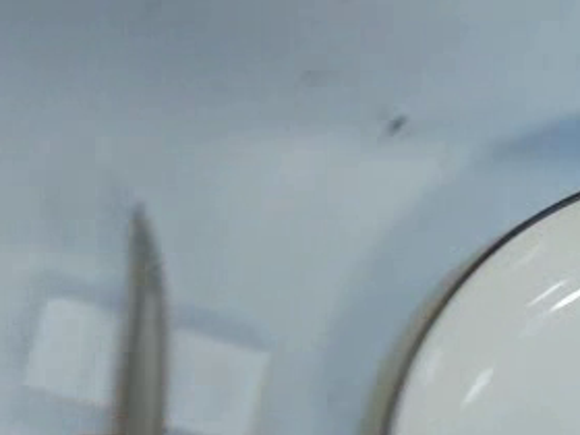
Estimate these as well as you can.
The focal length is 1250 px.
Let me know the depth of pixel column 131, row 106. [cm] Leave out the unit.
41.1

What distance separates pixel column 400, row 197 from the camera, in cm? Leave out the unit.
39.5

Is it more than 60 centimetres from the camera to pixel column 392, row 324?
Nope.

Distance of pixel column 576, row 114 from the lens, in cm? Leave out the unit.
39.1

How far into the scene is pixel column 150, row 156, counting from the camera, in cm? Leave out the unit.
40.8

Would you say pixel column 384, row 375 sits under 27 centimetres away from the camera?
Nope.

